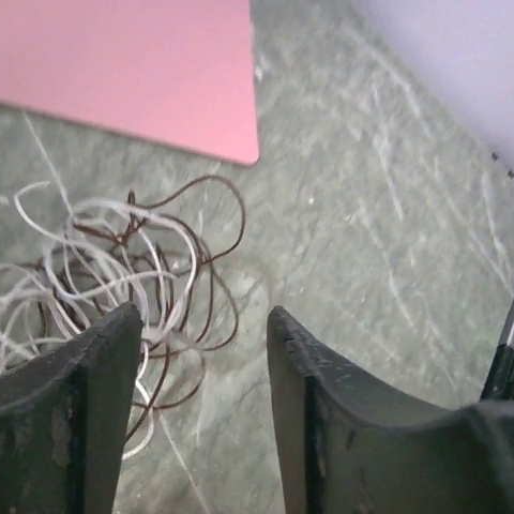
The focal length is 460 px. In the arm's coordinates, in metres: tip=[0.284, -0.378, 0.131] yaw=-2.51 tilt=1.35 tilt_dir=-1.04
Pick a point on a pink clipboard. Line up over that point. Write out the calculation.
Pink clipboard: pixel (130, 66)
Going straight down, the gripper lands at: (112, 379)
Error right in the image ≈ -0.014 m, after correcting for the viewing angle (in raw pixels, the point is right of the landing spot)
Error up in the image ≈ 0.222 m
Image right, in the arm's axes = (cos(yaw), sin(yaw)) = (cos(-2.51), sin(-2.51)) = (-0.807, -0.590)
Image up, in the arm's axes = (-sin(yaw), cos(yaw)) = (0.590, -0.807)
Move = error right × image right + error up × image up = -0.014 × (-0.807, -0.590) + 0.222 × (0.590, -0.807) = (0.142, -0.171) m
New position = tip + move = (0.284, -0.378) + (0.142, -0.171) = (0.426, -0.549) m
Length of the move = √(0.142² + (-0.171)²) = 0.222 m
Lined up before the move (within 0.02 m)? 0.222 ≥ 0.02, so no
